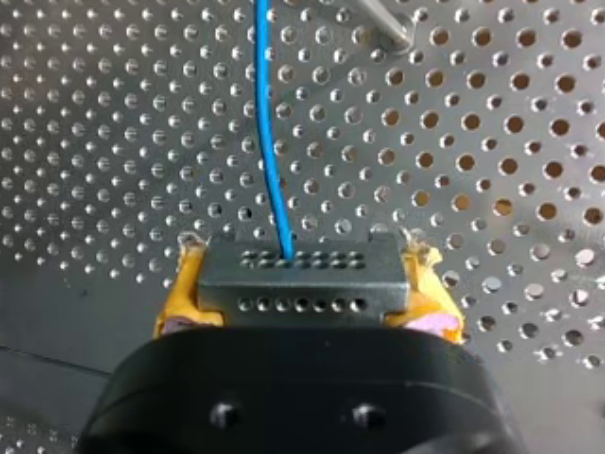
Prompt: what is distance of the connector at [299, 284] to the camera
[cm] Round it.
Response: About 11 cm.

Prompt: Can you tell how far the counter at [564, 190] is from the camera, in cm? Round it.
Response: That's 27 cm.

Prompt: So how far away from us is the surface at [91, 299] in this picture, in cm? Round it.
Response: Roughly 38 cm.

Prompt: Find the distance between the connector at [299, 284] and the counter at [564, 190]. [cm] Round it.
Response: Just about 21 cm.

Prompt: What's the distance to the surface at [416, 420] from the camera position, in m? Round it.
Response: 0.07 m, roughly.

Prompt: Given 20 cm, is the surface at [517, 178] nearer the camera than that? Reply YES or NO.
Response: NO

